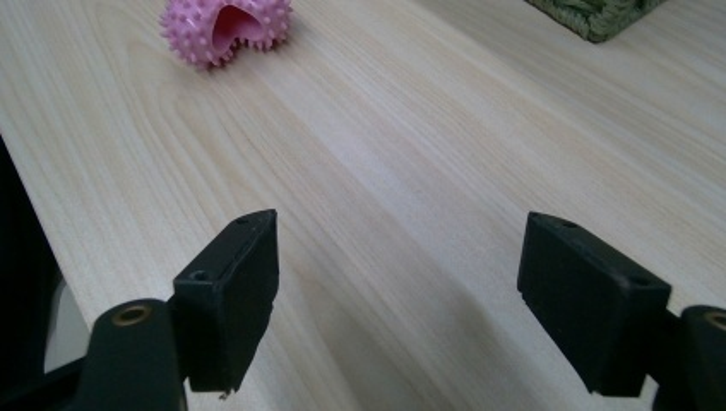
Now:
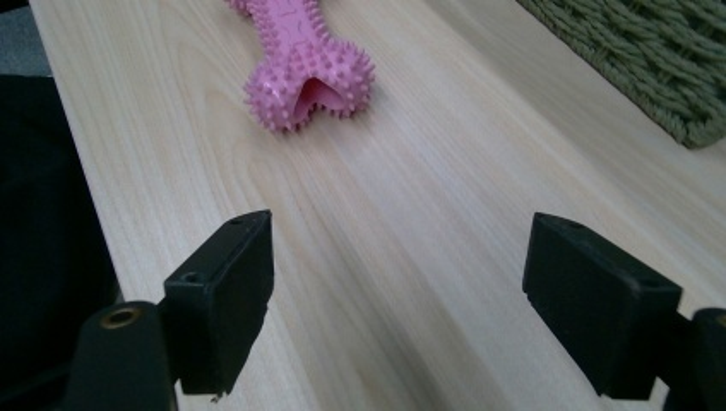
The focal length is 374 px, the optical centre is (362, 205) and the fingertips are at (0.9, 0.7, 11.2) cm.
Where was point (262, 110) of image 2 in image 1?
[179, 40]
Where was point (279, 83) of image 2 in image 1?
[193, 9]
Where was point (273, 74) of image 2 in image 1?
[185, 2]
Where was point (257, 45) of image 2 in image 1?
out of view
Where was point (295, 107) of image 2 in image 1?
[213, 34]
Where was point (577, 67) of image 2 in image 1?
out of view
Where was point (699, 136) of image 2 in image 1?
[599, 25]
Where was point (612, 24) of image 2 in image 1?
out of view
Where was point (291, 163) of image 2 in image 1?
[218, 96]
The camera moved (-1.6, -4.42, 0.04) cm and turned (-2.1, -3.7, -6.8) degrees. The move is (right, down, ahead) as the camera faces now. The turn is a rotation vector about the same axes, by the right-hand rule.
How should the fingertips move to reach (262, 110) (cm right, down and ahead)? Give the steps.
Same point in image 1: (179, 40)
Lens distortion: small
Without the rotation = (179, 40) rotated by (2.1, 3.7, 6.8) degrees = (226, 9)
Disparity in y = 9 - 110 = -101 px
Pixels from centre = 9 - 205 = -196 px
Depth = (focal length · move down - pixels from centre · move ahead) / disparity = (374 · (-4.42) - (-196) · 0.04) / (-101) = (-1653.08 - (-7.84)) / (-101) = -1645.24 / (-101) = 16.3 cm
Right of the camera = (x - centre x) · depth / focal length = (262 - 362) · 16.3 / 374 = -4.4 cm
Down from the camera = (y - centre y) · depth / focal length = (110 - 205) · 16.3 / 374 = -4.1 cm
Offset = (right, down, depth) - fingertips = (-4.4, -4.1, 16.3) - (0.9, 0.7, 11.2) = (-5.3, -4.8, 5.1) cm
Would closing now pinch that exact spot? no
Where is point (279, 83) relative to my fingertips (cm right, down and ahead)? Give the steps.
Same point in image 1: (193, 9)
Lens distortion: small
Without the rotation = (193, 9) rotated by (2.1, 3.7, 6.8) degrees = (243, -21)
Disparity in y = -21 - 83 = -104 px
Pixels from centre = -21 - 205 = -226 px
Depth = (focal length · move down - pixels from centre · move ahead) / disparity = (374 · (-4.42) - (-226) · 0.04) / (-104) = (-1653.08 - (-9.04)) / (-104) = -1644.04 / (-104) = 15.8 cm
Right of the camera = (x - centre x) · depth / focal length = (279 - 362) · 15.8 / 374 = -3.5 cm
Down from the camera = (y - centre y) · depth / focal length = (83 - 205) · 15.8 / 374 = -5.2 cm
Offset = (right, down, depth) - fingertips = (-3.5, -5.2, 15.8) - (0.9, 0.7, 11.2) = (-4.4, -5.9, 4.6) cm
Would closing now pinch that exact spot? no
